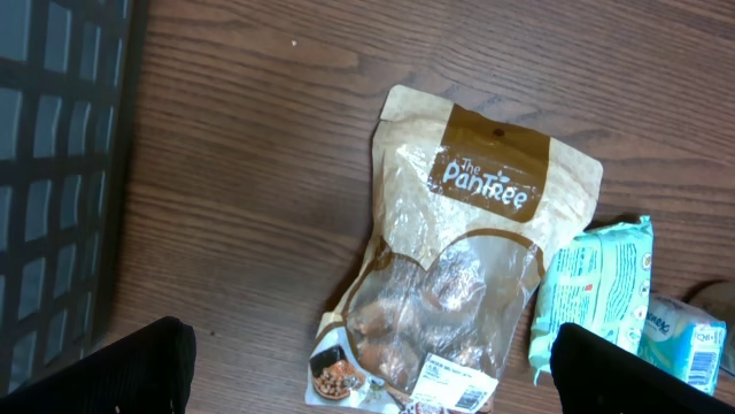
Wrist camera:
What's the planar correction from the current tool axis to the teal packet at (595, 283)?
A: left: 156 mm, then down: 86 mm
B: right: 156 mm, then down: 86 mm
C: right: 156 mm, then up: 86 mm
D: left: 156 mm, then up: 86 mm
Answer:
B
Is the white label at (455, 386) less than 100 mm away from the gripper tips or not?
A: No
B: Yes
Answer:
A
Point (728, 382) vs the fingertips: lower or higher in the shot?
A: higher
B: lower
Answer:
B
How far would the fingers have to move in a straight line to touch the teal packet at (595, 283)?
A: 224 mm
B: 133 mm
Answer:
A
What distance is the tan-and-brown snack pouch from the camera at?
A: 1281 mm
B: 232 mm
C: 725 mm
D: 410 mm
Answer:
B
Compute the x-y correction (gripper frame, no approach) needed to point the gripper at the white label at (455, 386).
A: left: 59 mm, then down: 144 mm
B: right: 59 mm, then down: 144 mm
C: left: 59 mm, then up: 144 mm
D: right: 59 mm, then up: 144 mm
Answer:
B
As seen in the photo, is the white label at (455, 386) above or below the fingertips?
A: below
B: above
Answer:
A
